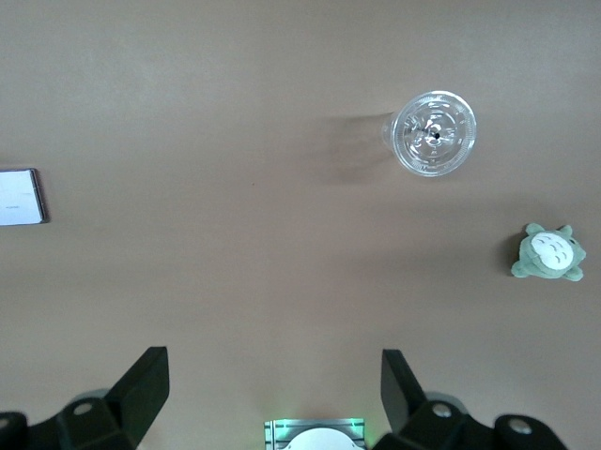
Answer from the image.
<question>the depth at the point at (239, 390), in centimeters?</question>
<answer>68</answer>
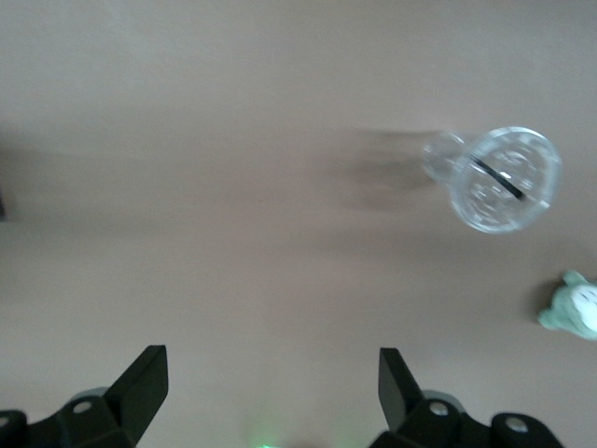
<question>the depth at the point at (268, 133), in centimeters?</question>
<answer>44</answer>
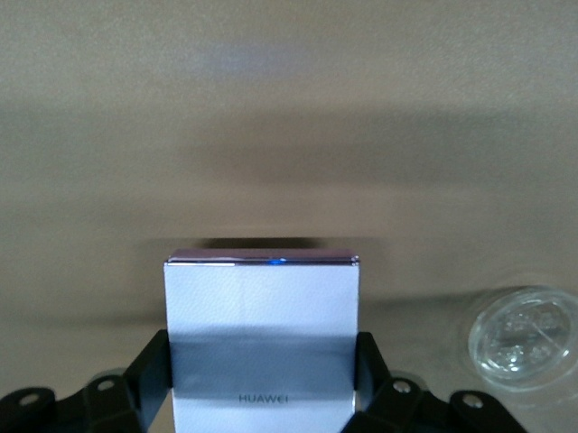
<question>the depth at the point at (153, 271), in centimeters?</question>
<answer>16</answer>
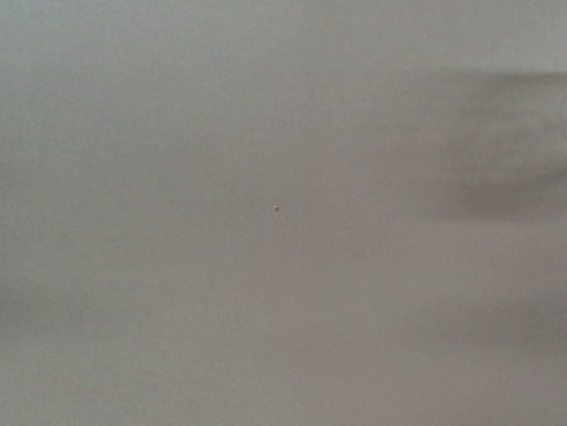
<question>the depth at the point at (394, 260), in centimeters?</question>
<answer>51</answer>
